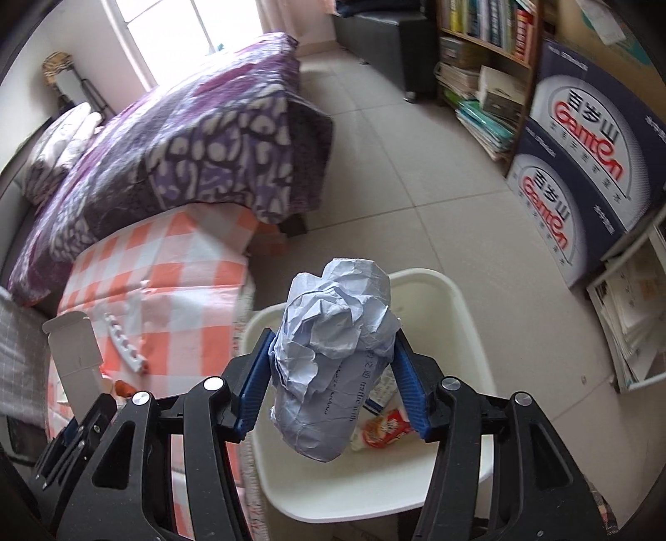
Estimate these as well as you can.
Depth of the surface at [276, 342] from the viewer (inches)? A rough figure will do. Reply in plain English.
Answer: Estimated at 4 in.
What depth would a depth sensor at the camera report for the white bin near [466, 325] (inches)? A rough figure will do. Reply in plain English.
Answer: Around 8 in.
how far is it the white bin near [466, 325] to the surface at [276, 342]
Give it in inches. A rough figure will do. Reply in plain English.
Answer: That's roughly 7 in.
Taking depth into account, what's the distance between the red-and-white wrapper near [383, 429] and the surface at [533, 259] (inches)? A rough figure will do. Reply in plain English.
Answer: I'd say 20 in.
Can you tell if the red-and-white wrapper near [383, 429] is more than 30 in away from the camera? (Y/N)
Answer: N.
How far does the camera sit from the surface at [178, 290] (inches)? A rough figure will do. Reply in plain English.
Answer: Approximately 11 in.
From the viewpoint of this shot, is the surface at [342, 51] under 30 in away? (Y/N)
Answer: N.
